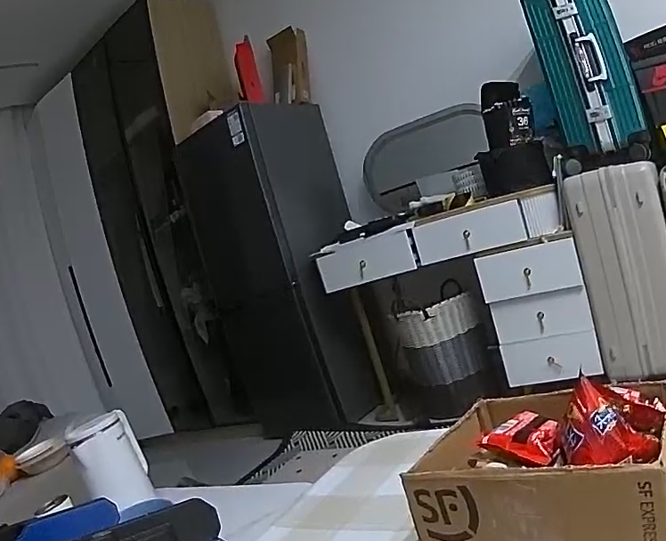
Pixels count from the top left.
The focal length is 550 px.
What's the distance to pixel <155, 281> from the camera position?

122.1 inches.

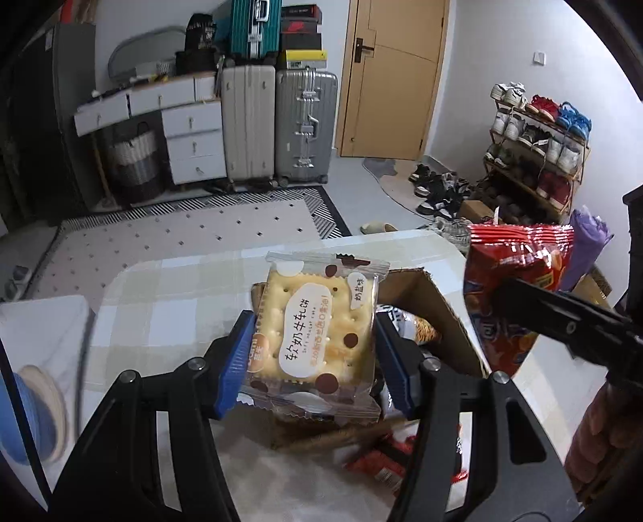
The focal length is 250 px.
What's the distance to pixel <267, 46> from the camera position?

41.6 inches.

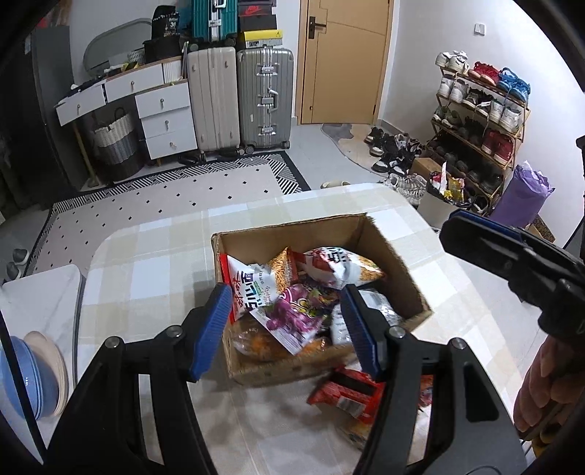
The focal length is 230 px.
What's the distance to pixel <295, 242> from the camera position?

13.8 inches.

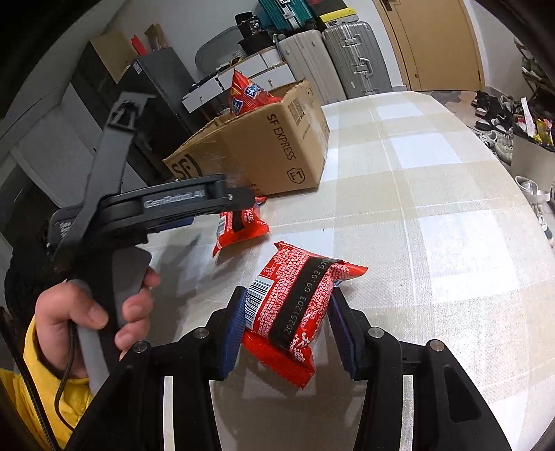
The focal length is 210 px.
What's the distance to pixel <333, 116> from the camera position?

15.4 inches.

